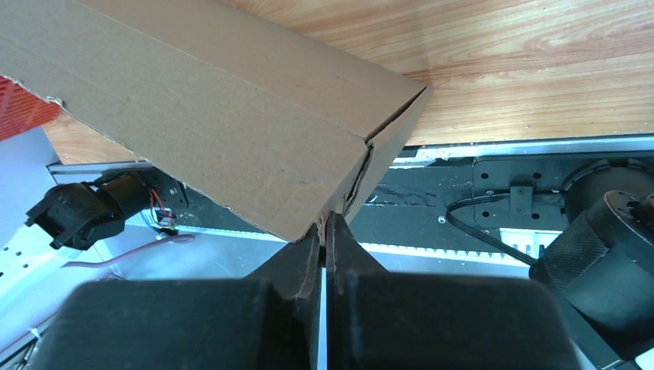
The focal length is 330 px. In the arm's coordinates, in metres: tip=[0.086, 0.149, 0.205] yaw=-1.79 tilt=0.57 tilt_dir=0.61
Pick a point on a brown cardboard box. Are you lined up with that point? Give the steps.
Brown cardboard box: at (271, 119)
Going straight down, the gripper lands at: (412, 107)
Error right in the picture ~ -0.027 m
Error up in the picture ~ 0.040 m, after correcting for the viewing angle (in raw pixels, the point is below the landing spot)
Picture right, in the arm's axes = (cos(yaw), sin(yaw)) = (cos(-1.79), sin(-1.79)) = (-0.217, -0.976)
Picture up, in the arm's axes = (-sin(yaw), cos(yaw)) = (0.976, -0.217)
Move = error right * picture right + error up * picture up = -0.027 * (-0.217, -0.976) + 0.040 * (0.976, -0.217) = (0.045, 0.018) m
Goal = tip + move = (0.086, 0.149) + (0.045, 0.018) = (0.131, 0.167) m
Distance to move = sqrt(0.045**2 + 0.018**2) = 0.048 m
Lined up (within 0.02 m)? 0.048 >= 0.02, so no
